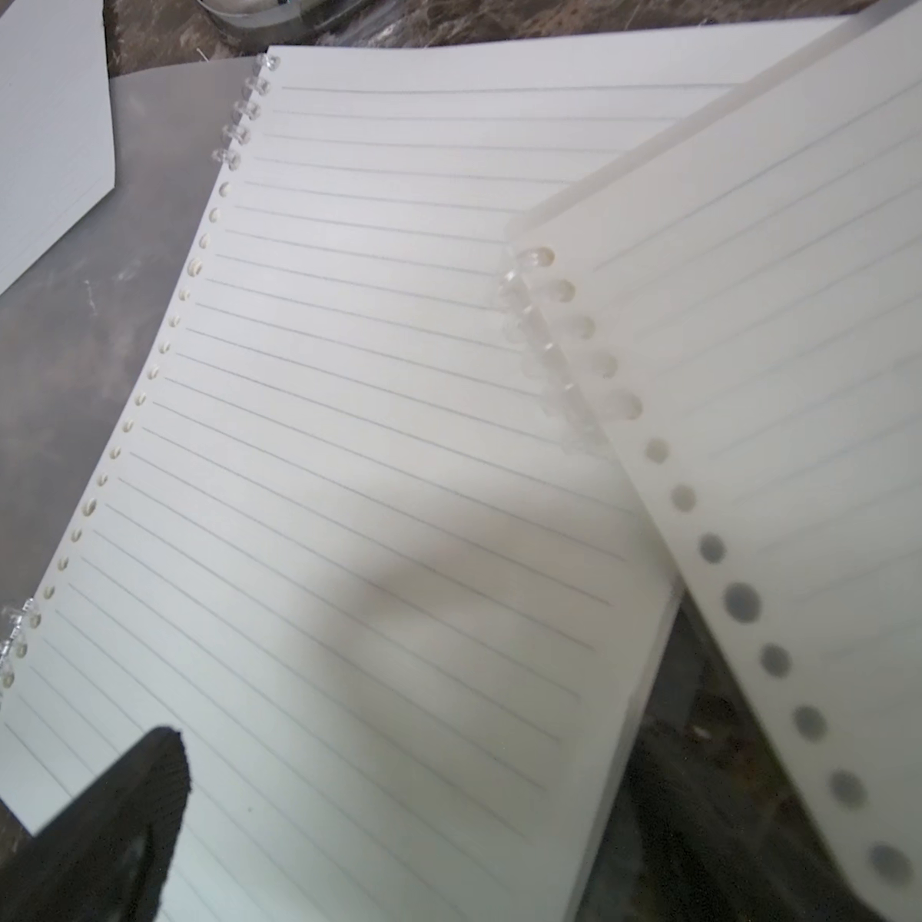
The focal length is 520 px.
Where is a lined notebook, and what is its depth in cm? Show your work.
Position in the image: (854, 290)
Opposite edges: (832, 54), (832, 847)
Apparent span = 847 - 54 = 793 px
Physical span ≈ 14.8 cm
Depth = focal length · physical span / apparent span = 520 · 14.8 / 793 = 9.7 cm
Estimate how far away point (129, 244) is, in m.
0.219
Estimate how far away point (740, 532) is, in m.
0.099
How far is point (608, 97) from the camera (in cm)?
13.6
